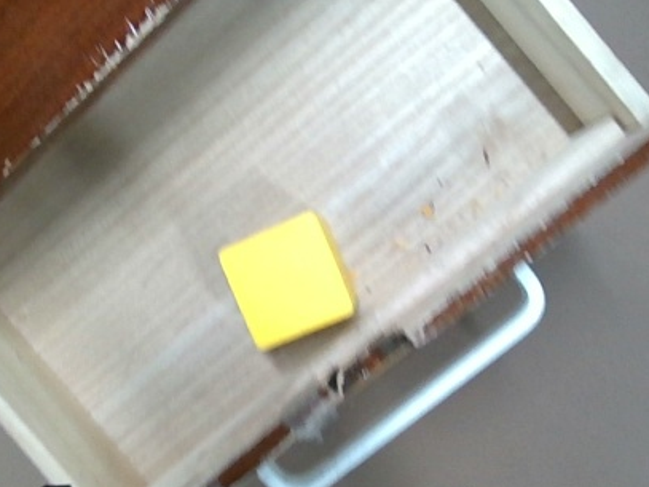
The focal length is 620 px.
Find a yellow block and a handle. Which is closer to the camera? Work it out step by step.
Yellow block: pixel (289, 278), depth ≈ 27.6 cm
Handle: pixel (292, 486), depth ≈ 30.4 cm
Compare the depths: 27.6 < 30.4
Answer: yellow block
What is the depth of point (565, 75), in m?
0.283
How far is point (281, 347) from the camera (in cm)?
33.1
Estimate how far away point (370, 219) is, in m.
0.321
